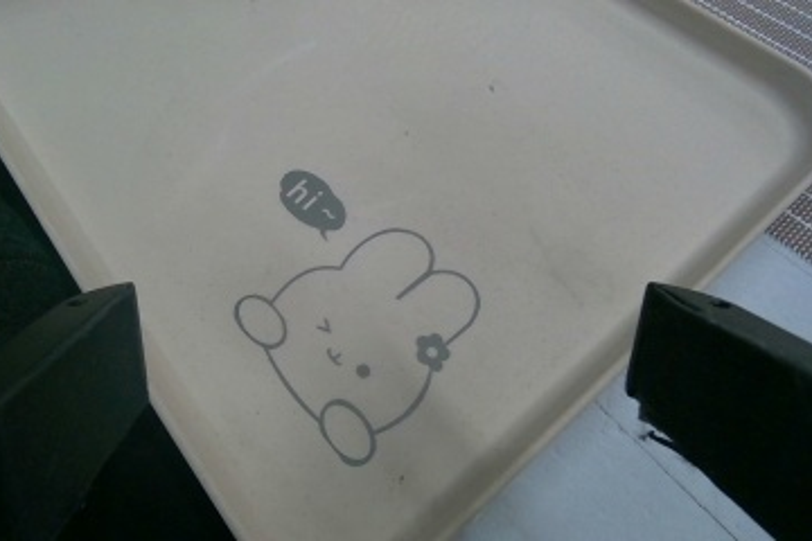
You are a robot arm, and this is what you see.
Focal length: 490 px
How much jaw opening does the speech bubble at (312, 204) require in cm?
1.8
